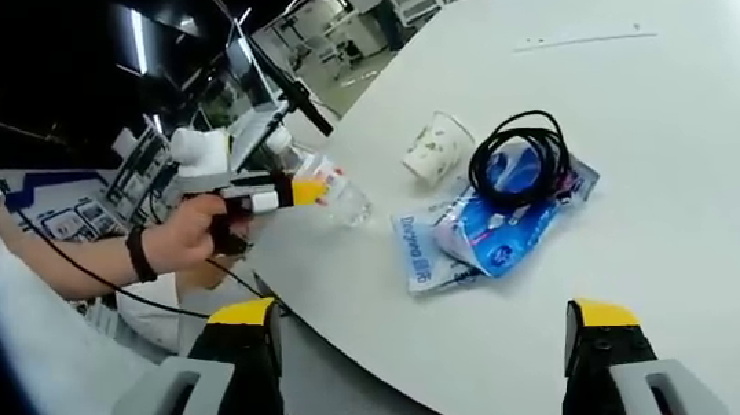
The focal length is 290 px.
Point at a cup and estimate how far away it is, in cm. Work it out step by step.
Position in the image: (443, 142)
Edge pixels: (417, 175), (460, 122)
Size in pixels = sqrt((460 - 417)^2 + (175 - 122)^2) = 68 px
Physical size: about 8.5 cm
Depth = focal length * physical size / size in pixels = 290 * 8.5 / 68 = 36.2 cm
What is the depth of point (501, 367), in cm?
19.0
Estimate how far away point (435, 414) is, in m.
0.189
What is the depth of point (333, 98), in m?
3.898
